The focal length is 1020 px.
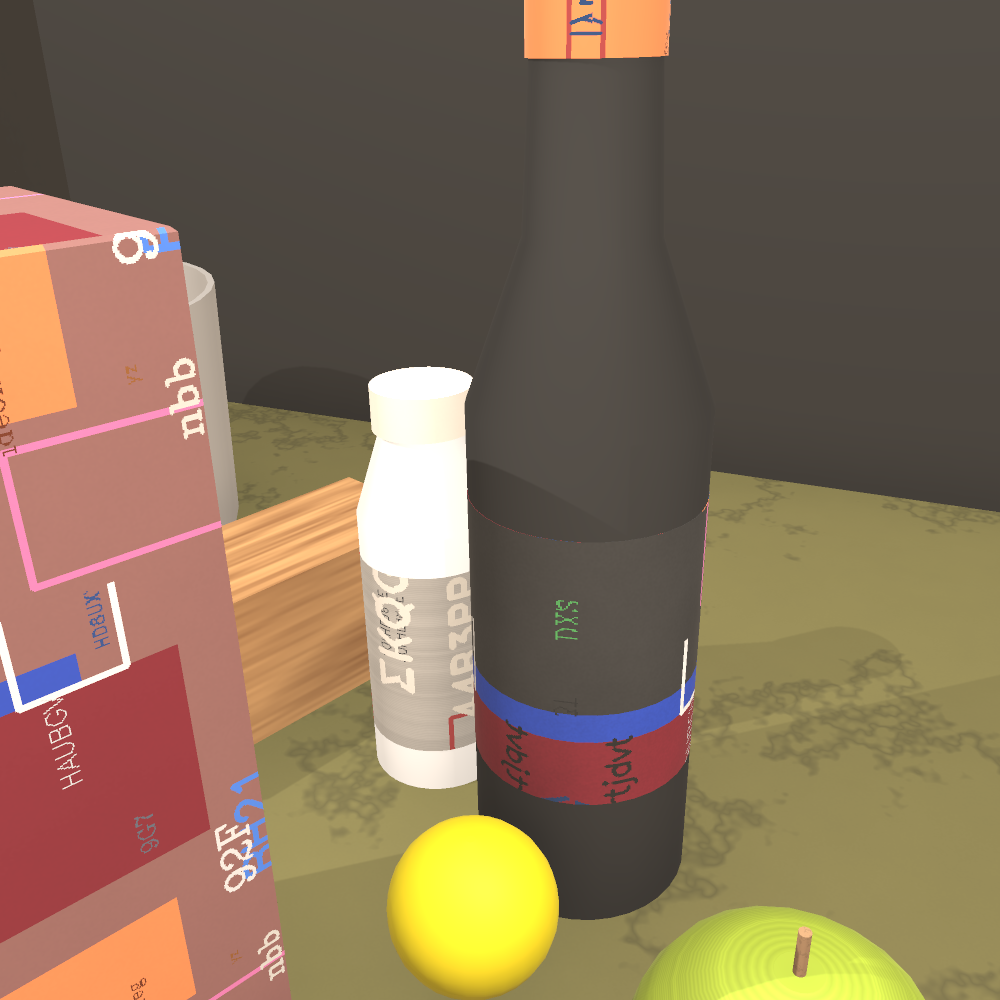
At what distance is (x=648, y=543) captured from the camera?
230 millimetres

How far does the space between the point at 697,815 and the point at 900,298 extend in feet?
0.935

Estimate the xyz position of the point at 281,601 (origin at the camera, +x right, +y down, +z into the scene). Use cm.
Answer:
(-7.2, 3.4, 33.8)

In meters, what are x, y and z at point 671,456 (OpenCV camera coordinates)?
(0.038, -0.010, 0.224)

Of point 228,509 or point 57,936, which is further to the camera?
point 228,509

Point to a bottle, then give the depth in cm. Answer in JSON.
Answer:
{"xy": [590, 476], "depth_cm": 22.1}

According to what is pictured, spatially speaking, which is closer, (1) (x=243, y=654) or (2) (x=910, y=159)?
(1) (x=243, y=654)

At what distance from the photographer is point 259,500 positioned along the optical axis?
52.8 cm

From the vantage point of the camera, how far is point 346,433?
614 mm

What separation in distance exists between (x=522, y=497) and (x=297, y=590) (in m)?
0.138

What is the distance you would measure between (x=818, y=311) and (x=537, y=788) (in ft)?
1.061

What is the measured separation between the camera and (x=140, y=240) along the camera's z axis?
0.152 m

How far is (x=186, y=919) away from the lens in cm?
19.8

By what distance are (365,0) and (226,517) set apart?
27.7cm

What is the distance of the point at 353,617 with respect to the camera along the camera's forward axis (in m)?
0.364

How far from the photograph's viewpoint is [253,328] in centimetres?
63.9

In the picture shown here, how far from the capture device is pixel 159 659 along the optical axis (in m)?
0.176

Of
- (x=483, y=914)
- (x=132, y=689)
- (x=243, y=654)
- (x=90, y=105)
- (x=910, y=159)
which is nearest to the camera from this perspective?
(x=132, y=689)
